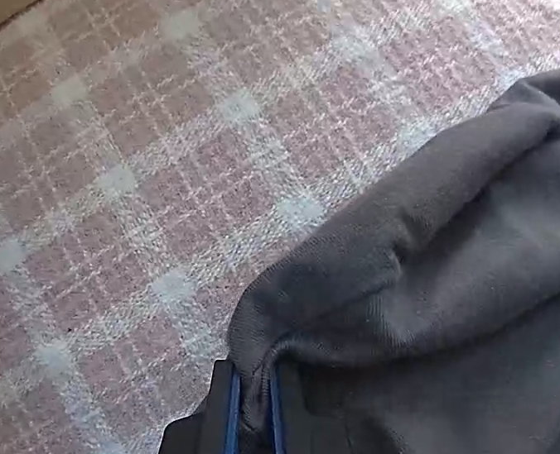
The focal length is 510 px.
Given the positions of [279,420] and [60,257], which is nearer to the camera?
[279,420]

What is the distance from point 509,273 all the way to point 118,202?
0.126 meters

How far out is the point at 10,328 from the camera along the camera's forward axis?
16.1cm

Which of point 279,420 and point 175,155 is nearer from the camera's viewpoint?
point 279,420

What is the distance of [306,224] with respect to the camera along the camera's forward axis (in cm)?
16.9

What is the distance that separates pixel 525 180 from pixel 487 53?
7.9cm

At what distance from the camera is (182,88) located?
0.176m

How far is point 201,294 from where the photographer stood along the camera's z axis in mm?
165

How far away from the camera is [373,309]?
0.371 ft

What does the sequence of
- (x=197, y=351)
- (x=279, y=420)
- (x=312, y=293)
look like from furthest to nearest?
(x=197, y=351) → (x=312, y=293) → (x=279, y=420)

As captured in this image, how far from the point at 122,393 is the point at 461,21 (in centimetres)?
18.8

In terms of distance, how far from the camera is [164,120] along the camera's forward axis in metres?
0.174

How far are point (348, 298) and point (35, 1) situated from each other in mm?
173

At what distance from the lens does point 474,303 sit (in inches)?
4.61

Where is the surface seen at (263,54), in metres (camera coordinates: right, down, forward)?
(-0.006, -0.063, 0.179)

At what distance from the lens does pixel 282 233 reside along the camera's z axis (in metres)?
0.169

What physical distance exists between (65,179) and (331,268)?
0.108 m

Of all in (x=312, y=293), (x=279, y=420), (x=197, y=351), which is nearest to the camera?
(x=279, y=420)

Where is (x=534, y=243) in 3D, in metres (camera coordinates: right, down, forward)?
(0.067, 0.004, 0.121)

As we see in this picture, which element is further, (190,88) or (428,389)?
(190,88)

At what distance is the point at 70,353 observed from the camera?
160mm

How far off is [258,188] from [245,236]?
0.056 feet

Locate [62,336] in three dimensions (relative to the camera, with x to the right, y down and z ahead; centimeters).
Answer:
(-7.5, 3.8, 16.1)
